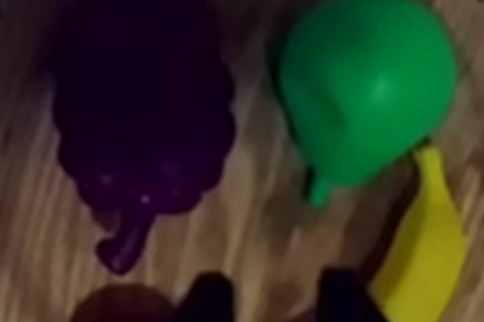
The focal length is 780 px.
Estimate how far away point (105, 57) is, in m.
0.246
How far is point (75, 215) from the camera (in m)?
0.287
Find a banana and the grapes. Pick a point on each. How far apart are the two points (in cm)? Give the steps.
Banana: at (413, 269), depth ≈ 31.4 cm
Grapes: at (145, 77), depth ≈ 24.8 cm
Gap in the image plane ≈ 12.2 cm
Depth gap = 31.4 - 24.8 = 6.6 cm
Straight-line distance = √(gap in the image plane² + depth gap²) = √(12.2² + 6.6²) = 13.9 cm
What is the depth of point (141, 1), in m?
0.249
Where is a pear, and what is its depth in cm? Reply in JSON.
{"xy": [363, 81], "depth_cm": 26.2}
